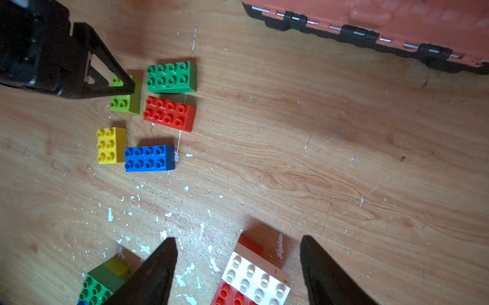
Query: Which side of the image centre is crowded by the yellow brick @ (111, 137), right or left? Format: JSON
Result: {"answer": "left"}
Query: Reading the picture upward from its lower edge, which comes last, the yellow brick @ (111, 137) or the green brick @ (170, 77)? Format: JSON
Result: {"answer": "the green brick"}
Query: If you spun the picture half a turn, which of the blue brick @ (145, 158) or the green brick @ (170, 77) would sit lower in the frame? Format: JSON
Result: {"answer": "the green brick"}
